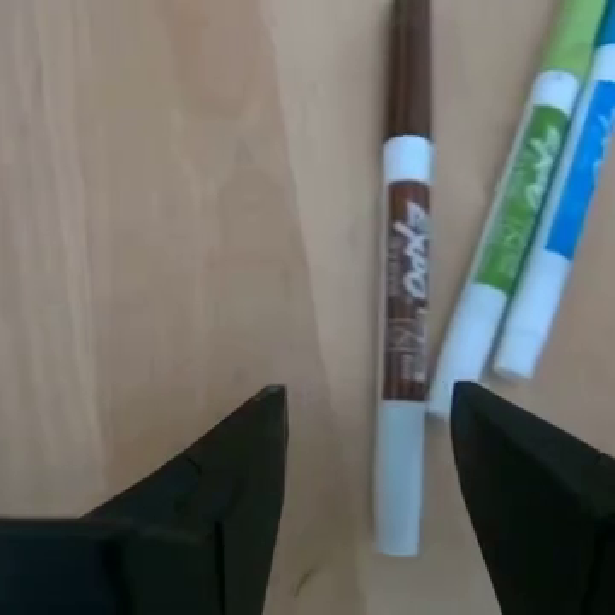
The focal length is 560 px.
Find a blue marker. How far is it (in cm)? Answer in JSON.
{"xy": [530, 322], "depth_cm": 12.4}
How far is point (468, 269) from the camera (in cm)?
13.0
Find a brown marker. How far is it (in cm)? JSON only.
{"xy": [407, 146], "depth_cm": 12.8}
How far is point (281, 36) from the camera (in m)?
0.138
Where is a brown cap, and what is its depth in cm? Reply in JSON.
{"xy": [407, 65], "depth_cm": 13.4}
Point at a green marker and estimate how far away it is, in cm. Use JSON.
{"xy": [556, 91], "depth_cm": 13.4}
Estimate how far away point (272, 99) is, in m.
0.134
